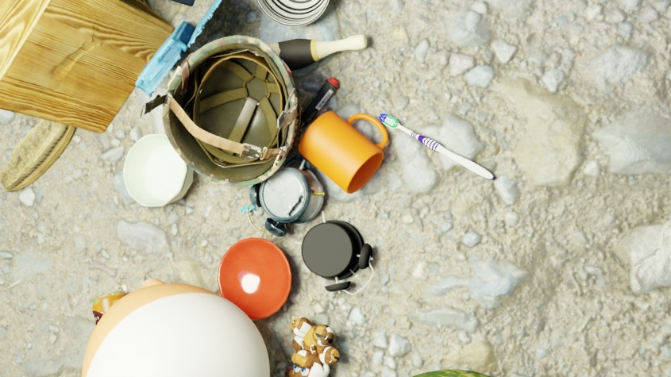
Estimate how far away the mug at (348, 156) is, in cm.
104.6
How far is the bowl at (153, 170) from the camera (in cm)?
116.7
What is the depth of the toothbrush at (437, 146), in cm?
102.2
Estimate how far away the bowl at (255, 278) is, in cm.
110.3
